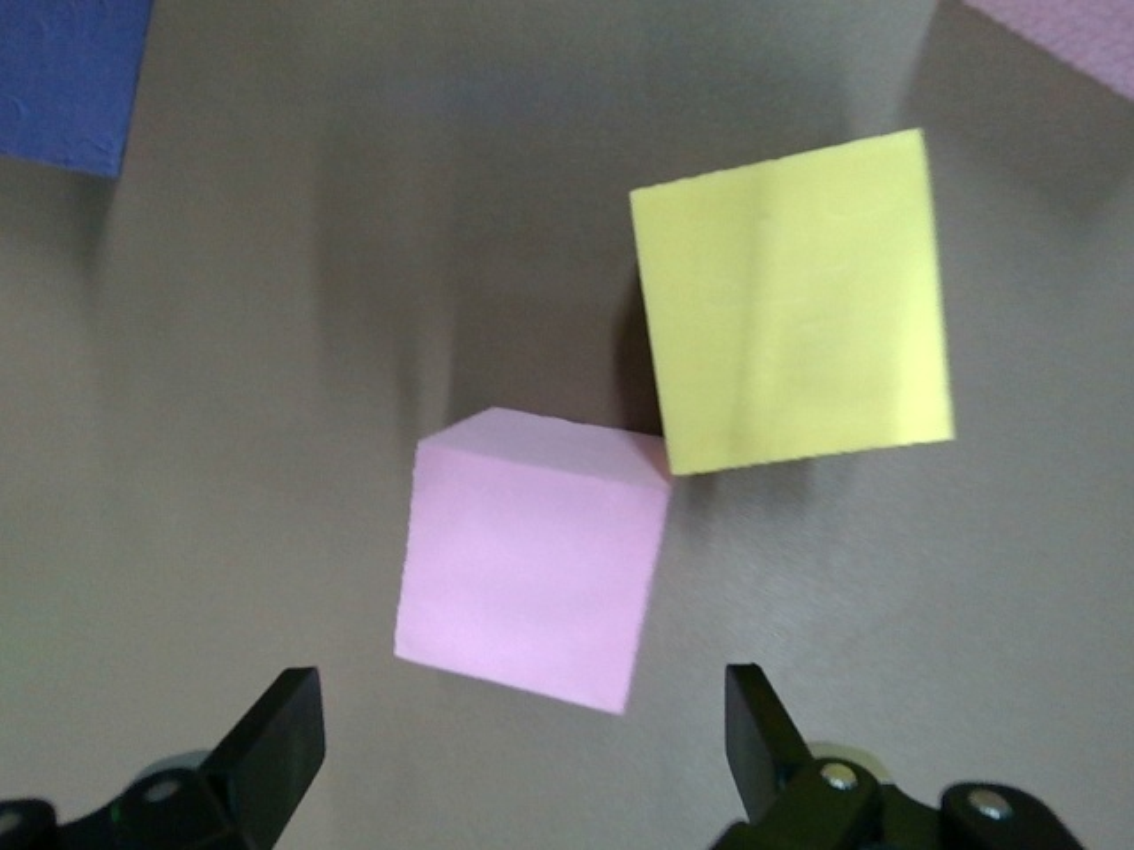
- Set the gripper width for the yellow block @ 792,305: how wide is it?
- 5.9 cm
- would the pink block @ 527,558 be more than 2.6 cm across
True or false?
- True
- camera to the yellow block @ 792,305 distance pls
- 14.2 cm
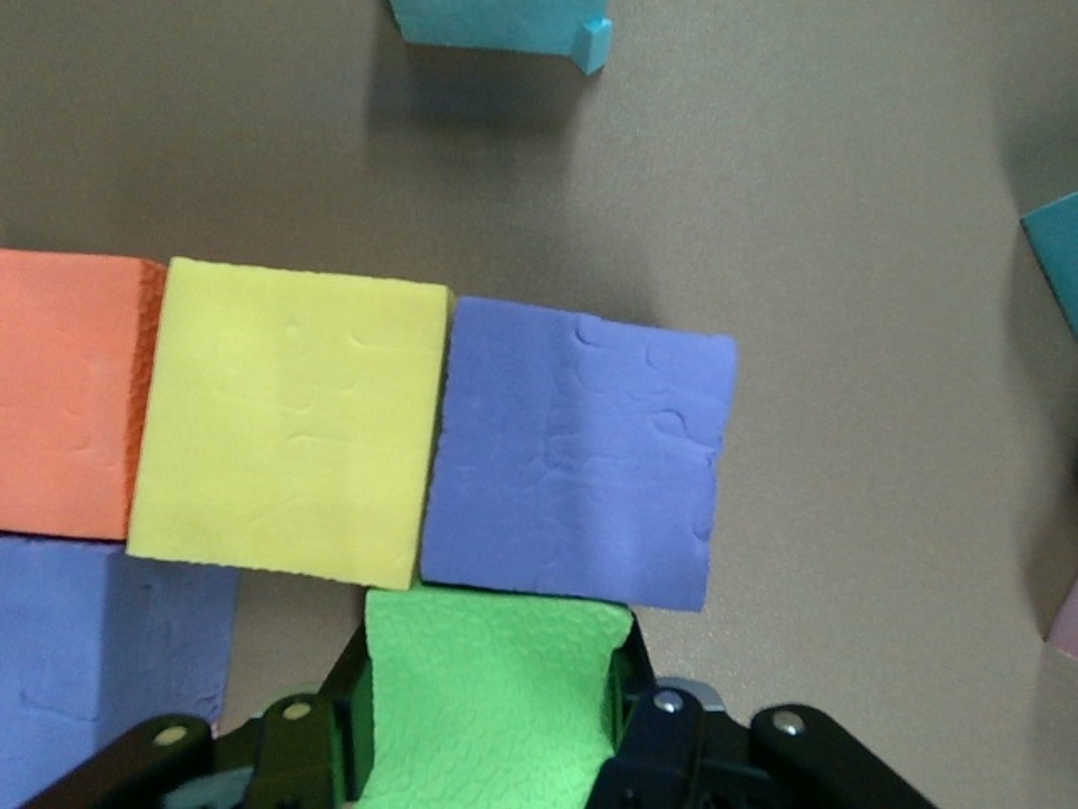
- camera to the orange block @ 69,395 distance pls
- 13.2 cm
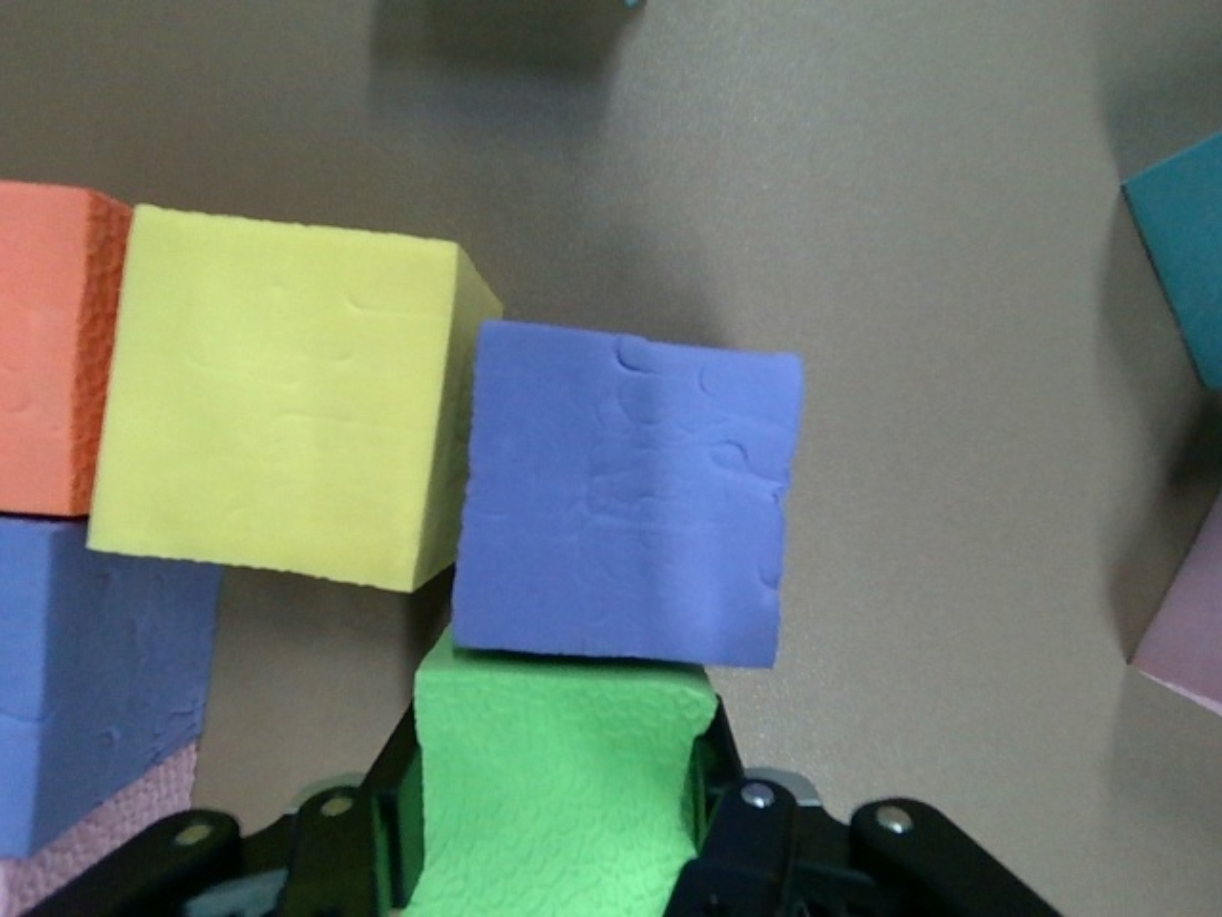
- camera to the green block @ 558,793 distance pls
- 13.1 cm
